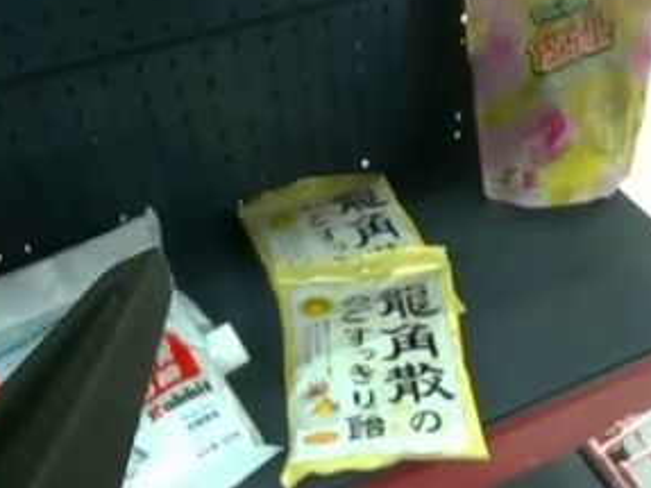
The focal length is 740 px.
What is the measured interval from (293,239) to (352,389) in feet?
0.538

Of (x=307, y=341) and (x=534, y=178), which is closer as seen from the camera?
(x=307, y=341)

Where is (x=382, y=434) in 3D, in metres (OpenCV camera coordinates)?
(0.036, 0.121, 0.460)

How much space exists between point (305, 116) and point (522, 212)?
0.202 m

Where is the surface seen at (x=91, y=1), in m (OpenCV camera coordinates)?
(-0.150, -0.157, 0.520)

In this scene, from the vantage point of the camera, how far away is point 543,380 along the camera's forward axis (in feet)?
1.676

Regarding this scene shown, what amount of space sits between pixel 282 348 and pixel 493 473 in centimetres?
17.5

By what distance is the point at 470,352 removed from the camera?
20.95 inches

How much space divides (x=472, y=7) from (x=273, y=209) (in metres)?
0.228

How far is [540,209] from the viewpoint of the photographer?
2.098 feet

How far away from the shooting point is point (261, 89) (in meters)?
0.605

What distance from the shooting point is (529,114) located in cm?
60.4

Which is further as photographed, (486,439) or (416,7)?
(416,7)

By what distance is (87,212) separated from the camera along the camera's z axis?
24.02 inches

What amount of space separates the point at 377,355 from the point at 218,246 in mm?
194

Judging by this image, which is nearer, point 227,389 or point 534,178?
point 227,389

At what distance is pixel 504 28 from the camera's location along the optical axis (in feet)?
1.922

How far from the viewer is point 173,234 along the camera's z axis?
647 millimetres

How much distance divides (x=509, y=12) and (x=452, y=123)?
0.426 feet

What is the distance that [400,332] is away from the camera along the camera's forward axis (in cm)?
52.2

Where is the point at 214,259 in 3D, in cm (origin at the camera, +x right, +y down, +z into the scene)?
(-8.9, 1.5, 62.3)
